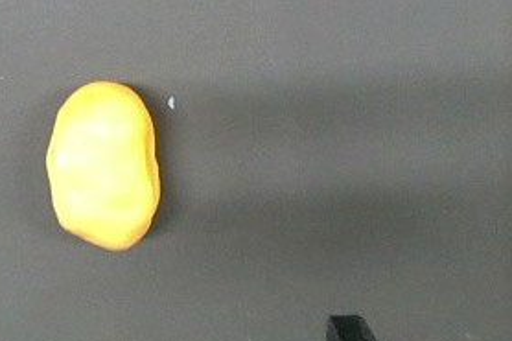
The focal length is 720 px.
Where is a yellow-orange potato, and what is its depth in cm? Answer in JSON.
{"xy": [107, 166], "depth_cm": 37.4}
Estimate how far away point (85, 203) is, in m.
0.379
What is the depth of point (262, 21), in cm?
40.9
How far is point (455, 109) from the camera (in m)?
0.417
